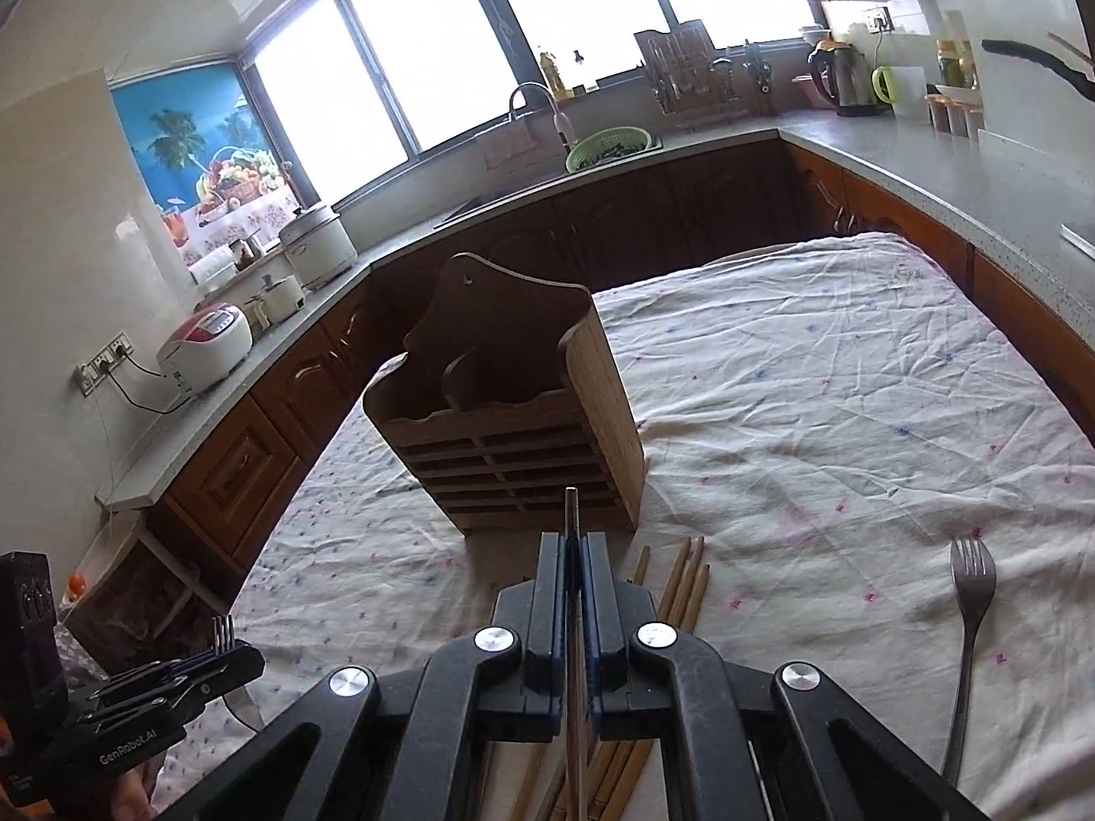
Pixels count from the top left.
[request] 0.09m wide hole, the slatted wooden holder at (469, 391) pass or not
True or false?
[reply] False
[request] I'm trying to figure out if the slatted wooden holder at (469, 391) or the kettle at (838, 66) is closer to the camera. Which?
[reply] The slatted wooden holder
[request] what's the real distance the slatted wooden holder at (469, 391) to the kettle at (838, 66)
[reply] Roughly 147cm
